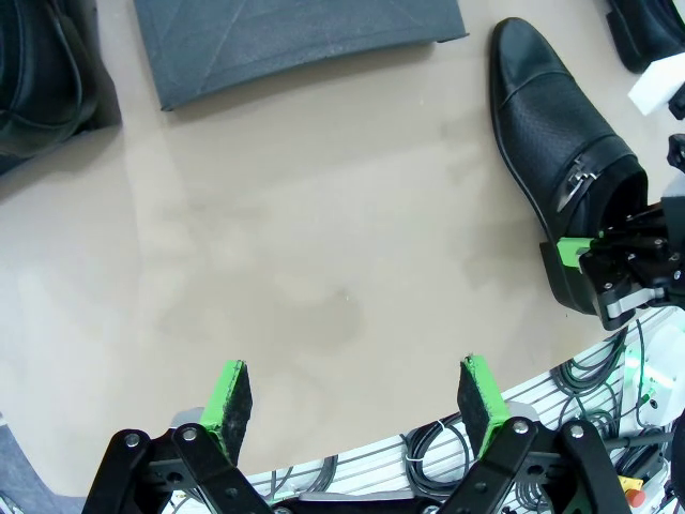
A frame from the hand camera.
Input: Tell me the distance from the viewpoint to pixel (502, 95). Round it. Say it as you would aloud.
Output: Twenty-eight centimetres.
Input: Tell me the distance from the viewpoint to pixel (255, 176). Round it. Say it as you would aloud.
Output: Twenty-eight centimetres.
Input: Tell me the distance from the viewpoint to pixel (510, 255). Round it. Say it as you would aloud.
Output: Thirty-two centimetres.
